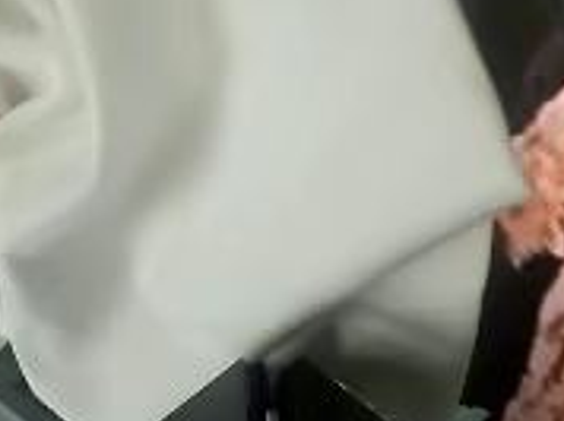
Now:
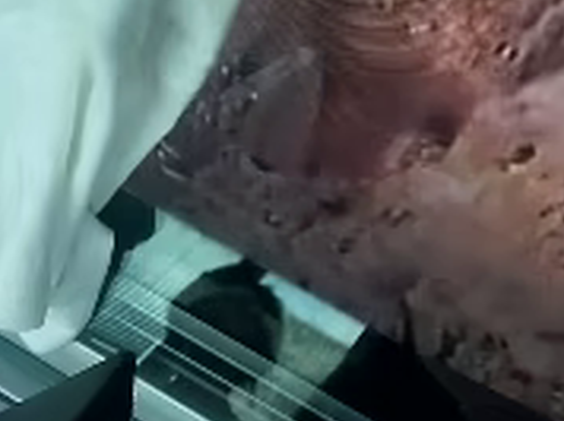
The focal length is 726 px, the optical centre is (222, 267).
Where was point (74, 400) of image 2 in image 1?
on the gripper
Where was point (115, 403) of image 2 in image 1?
on the gripper
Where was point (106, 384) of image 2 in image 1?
on the gripper
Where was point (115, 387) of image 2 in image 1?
on the gripper
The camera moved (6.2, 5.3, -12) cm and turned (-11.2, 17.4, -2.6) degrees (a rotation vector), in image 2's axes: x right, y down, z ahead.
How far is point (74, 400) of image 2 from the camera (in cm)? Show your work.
In image 1: it moves with the camera, so can't triangulate
Depth by eye ≈ 13.8 cm
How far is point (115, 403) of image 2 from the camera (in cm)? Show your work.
In image 1: it moves with the camera, so can't triangulate
Depth by eye ≈ 15.8 cm
